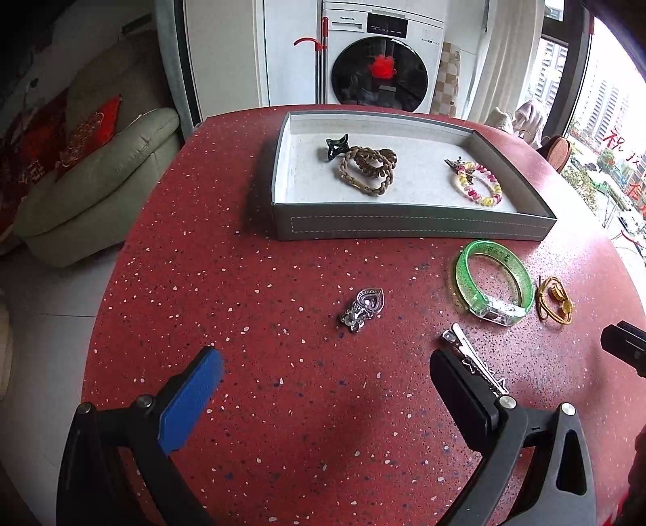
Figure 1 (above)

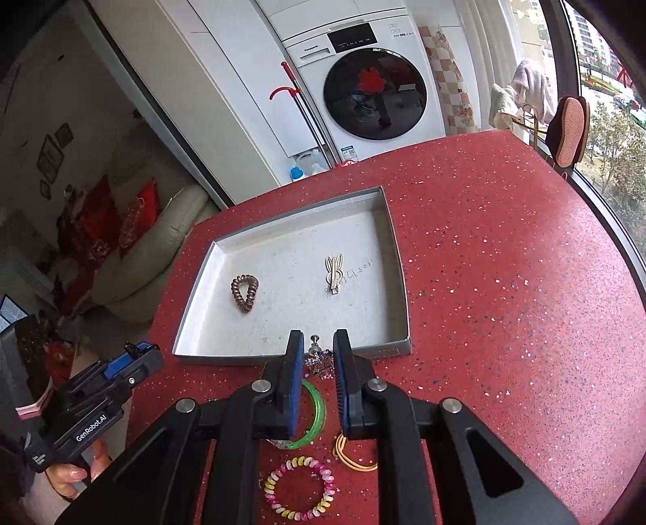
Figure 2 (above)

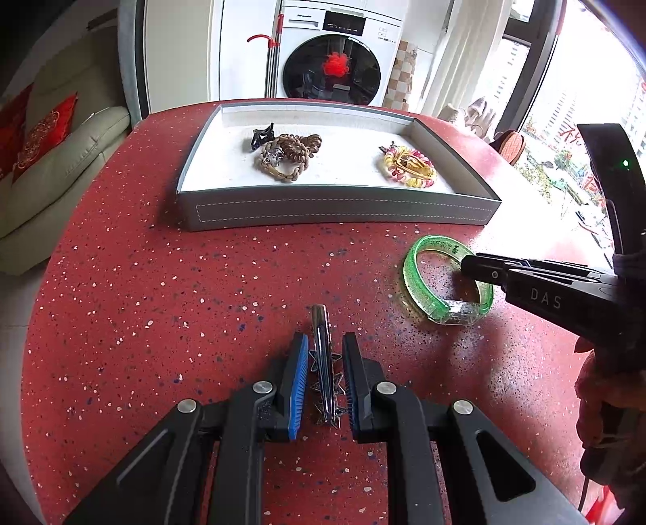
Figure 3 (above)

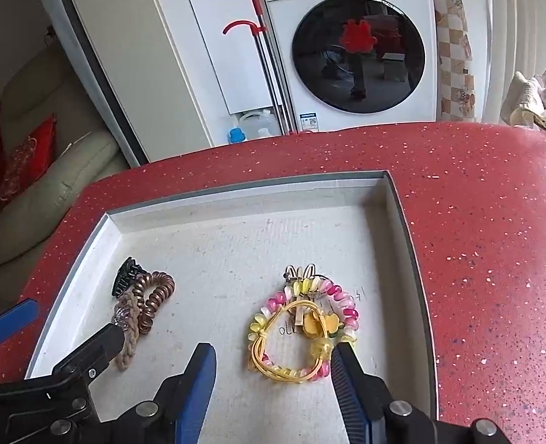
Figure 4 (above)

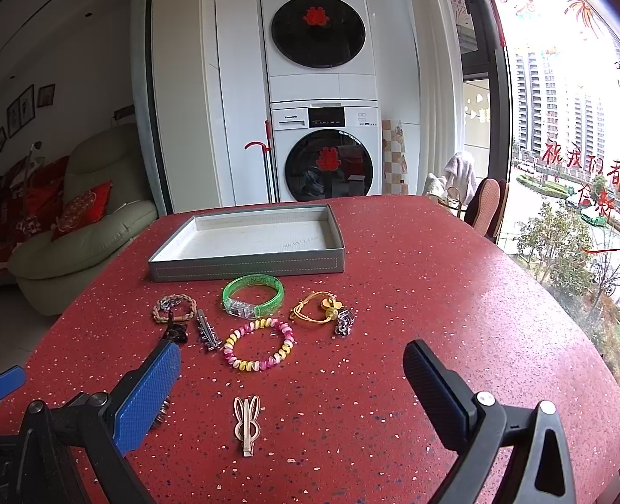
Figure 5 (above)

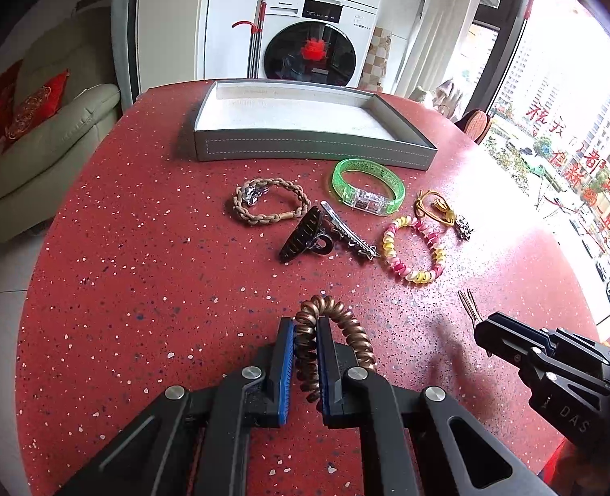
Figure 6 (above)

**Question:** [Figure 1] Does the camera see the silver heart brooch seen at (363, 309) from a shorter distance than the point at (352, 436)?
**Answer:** no

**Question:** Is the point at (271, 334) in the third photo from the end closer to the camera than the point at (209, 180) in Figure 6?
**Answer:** yes

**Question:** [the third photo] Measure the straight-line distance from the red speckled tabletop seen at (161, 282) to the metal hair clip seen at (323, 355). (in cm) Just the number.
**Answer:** 11.4

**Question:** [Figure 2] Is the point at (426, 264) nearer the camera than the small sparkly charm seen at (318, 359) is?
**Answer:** no

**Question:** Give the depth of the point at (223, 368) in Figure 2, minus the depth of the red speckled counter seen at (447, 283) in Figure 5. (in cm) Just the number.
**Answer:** -4.4

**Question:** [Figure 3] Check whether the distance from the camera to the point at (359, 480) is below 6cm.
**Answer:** no

